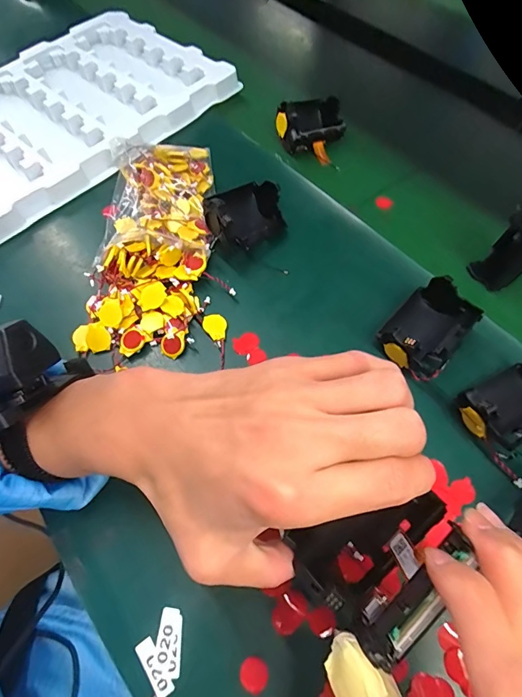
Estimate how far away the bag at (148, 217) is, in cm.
37.5
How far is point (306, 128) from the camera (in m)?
0.424
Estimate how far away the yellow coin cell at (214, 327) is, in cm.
32.5
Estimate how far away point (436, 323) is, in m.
0.285
